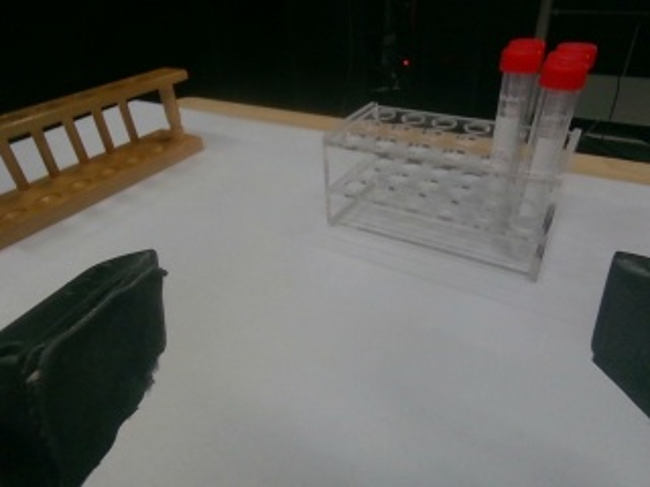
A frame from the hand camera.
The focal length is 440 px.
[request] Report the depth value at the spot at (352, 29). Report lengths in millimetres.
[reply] 1474 millimetres
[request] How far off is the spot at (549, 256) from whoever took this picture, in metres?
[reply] 0.294 metres
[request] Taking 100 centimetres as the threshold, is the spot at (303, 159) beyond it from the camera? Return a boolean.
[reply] false
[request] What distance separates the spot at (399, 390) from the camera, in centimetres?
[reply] 21.5 centimetres
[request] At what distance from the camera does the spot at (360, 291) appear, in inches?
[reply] 11.0 inches
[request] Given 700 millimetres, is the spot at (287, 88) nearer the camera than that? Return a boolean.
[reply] false
